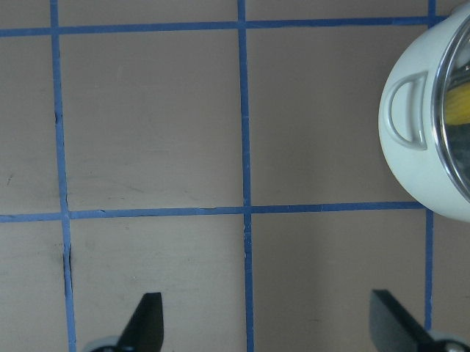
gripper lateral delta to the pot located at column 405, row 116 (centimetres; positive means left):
-15.5
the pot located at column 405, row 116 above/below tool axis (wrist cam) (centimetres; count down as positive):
-9.9
